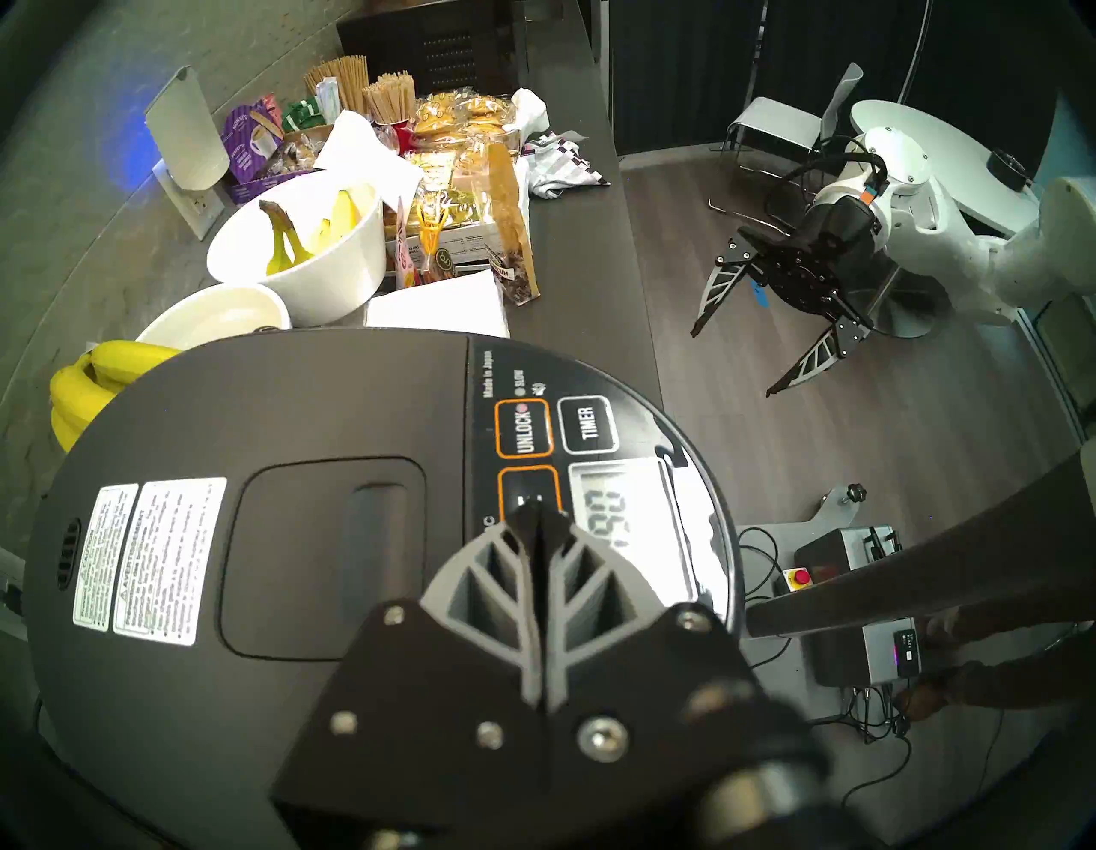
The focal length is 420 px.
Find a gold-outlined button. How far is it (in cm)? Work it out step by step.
Location: (528, 484)
Edge pixels: (499, 493), (559, 484)
Size in pixels = sqrt((559 - 499)^2 + (493 - 484)^2) = 61 px
True size: about 1.8 cm
Depth = focal length * true size / size in pixels = 420 * 1.8 / 61 = 12.4 cm
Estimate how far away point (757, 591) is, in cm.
109.9
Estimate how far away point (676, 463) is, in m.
0.132
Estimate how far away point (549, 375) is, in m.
0.149
